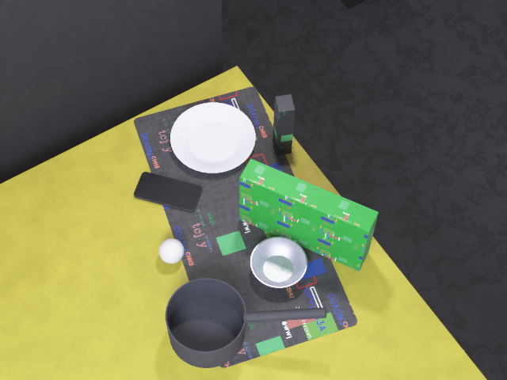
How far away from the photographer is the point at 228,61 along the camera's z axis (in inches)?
132.01

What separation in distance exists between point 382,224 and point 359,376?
1.007 meters

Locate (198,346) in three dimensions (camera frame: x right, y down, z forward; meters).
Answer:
(-0.119, 0.337, 2.110)

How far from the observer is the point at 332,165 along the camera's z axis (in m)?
3.142

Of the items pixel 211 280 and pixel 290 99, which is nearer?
pixel 211 280

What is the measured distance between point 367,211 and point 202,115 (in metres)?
0.550

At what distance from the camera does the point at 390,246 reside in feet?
9.824

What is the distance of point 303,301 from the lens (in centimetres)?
217.2

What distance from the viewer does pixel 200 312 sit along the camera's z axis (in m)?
2.150

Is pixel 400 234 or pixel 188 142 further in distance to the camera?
pixel 400 234

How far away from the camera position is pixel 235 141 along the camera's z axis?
238.3 centimetres

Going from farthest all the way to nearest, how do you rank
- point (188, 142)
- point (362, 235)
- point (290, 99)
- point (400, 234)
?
point (400, 234) > point (188, 142) > point (290, 99) > point (362, 235)

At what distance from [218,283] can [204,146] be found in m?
0.415

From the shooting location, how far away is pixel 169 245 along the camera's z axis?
217.4cm

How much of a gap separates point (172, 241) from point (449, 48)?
1.606 metres

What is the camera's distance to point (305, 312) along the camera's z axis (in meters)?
2.031

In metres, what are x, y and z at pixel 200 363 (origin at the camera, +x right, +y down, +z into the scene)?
(-0.111, 0.367, 2.066)
